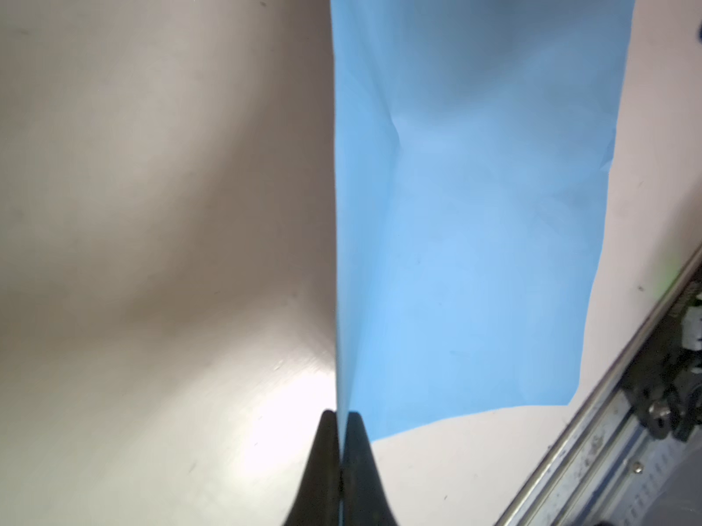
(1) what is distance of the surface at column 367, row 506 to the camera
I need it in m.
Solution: 0.060 m
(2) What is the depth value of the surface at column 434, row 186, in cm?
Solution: 17.2 cm
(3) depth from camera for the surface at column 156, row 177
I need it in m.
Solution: 0.132 m
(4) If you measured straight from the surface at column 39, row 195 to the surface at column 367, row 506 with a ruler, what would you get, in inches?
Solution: 6.4 in
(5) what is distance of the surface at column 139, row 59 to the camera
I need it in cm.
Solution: 12.7 cm
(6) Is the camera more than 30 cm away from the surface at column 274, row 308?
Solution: No
